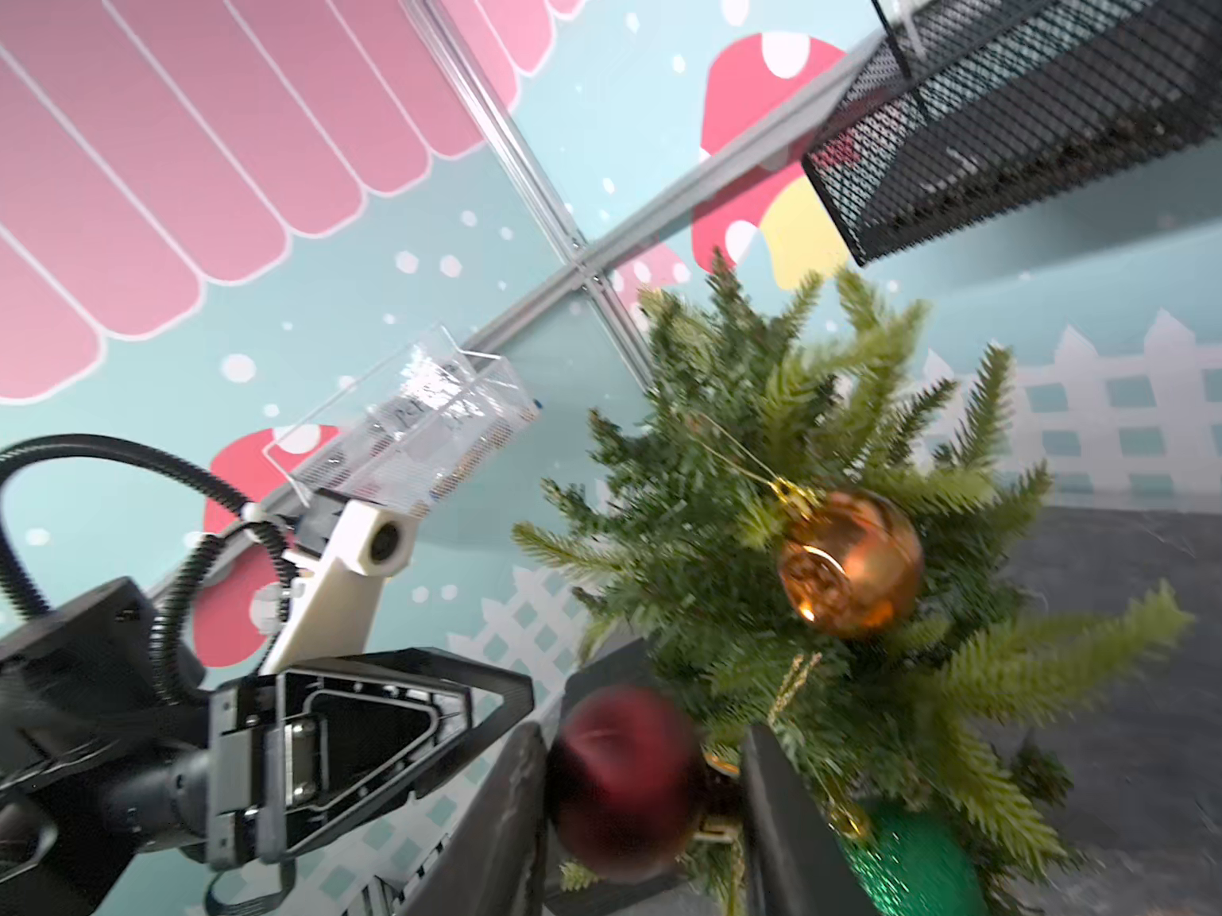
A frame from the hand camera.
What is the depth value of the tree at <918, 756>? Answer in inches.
7.9 in.
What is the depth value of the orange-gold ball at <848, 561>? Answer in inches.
6.7 in.
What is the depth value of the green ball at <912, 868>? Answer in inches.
7.2 in.
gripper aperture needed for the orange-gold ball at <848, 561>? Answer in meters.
0.047 m.
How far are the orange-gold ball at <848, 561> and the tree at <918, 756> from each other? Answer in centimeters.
8.9 cm.
